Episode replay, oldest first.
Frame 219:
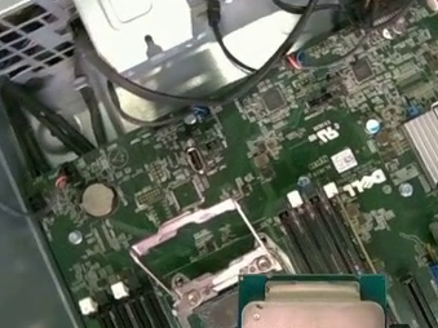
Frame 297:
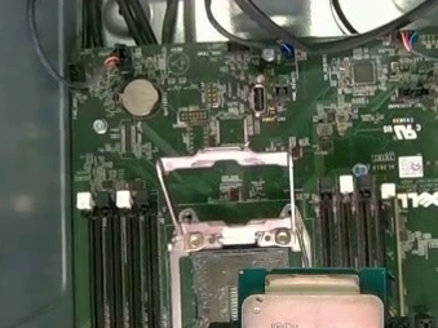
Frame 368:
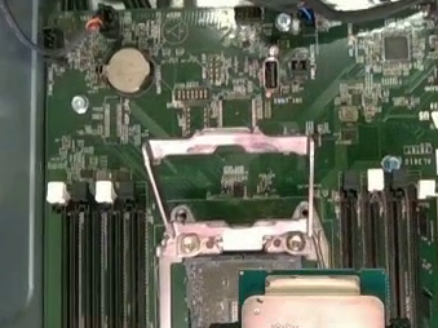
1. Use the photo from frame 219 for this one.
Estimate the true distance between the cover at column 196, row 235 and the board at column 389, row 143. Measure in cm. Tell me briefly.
13.1 centimetres or so.
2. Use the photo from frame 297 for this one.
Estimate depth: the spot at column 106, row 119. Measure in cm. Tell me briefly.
29.1 centimetres, roughly.
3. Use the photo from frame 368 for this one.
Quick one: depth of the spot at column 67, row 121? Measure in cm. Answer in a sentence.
The depth is 24.4 centimetres.
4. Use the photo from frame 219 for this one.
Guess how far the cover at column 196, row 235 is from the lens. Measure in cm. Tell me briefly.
Around 32.0 centimetres.
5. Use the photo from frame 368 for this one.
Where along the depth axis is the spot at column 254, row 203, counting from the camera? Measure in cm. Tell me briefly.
Depth: 23.2 centimetres.
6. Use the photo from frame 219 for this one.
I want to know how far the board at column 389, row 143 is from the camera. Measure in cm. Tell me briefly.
Looks like 30.7 centimetres.
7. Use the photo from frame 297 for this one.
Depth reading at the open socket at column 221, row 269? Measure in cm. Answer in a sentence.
It's roughly 27.8 centimetres from the lens.
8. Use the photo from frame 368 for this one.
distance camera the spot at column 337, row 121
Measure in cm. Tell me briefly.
About 22.9 centimetres.
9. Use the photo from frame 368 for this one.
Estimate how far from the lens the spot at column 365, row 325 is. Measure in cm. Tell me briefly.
14.8 centimetres or so.
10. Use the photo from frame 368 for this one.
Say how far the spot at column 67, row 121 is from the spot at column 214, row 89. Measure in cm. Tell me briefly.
6.9 centimetres or so.
